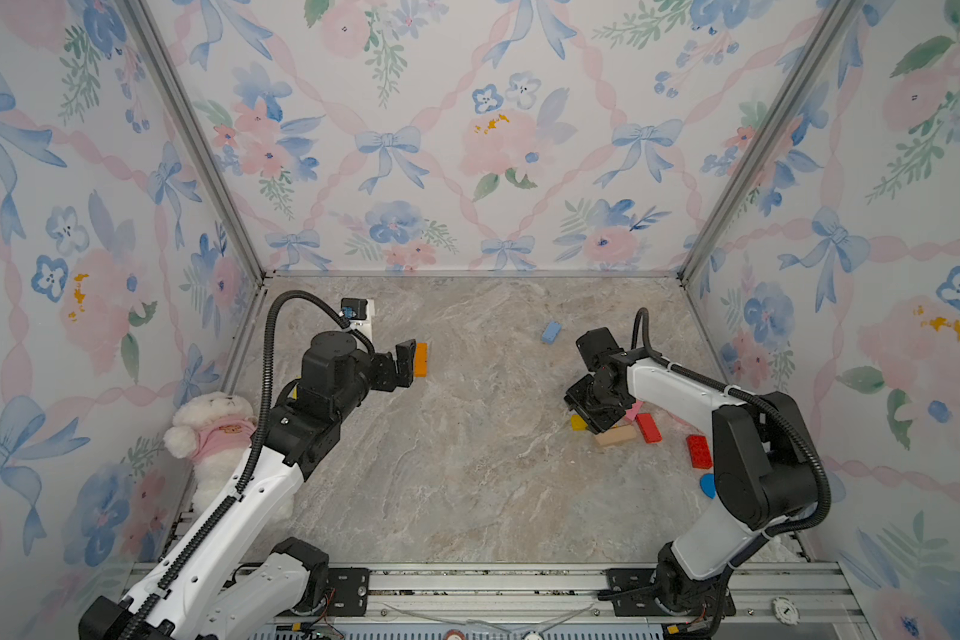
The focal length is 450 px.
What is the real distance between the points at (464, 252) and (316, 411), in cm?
75.1
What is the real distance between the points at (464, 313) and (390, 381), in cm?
50.7
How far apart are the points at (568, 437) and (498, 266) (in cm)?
51.8
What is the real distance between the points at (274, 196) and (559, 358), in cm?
78.4
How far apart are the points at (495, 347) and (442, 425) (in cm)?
24.0
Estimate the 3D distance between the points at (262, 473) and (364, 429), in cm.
45.8
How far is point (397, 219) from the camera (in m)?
1.130
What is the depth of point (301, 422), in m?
0.535
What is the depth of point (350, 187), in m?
1.062
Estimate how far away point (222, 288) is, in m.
1.092
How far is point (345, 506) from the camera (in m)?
0.848
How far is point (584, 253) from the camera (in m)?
1.217
